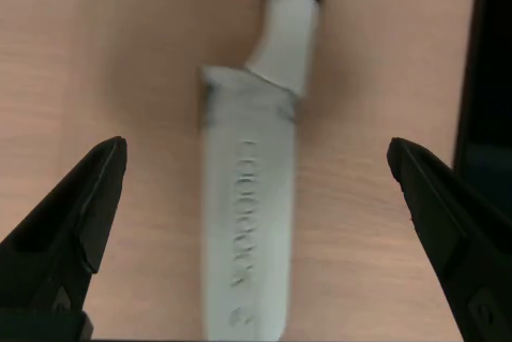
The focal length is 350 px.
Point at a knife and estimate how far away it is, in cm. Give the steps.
Pixel: (255, 91)
Edges: (204, 145), (293, 155)
Span in the image = √((293 - 204)² + (155 - 145)²) = 90 px
True span ≈ 5.0 cm
Distance = focal length · true span / span in the image = 350 · 5.0 / 90 = 19.4 cm
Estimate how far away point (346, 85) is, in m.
0.203
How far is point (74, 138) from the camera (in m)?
0.193
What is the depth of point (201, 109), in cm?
19.6
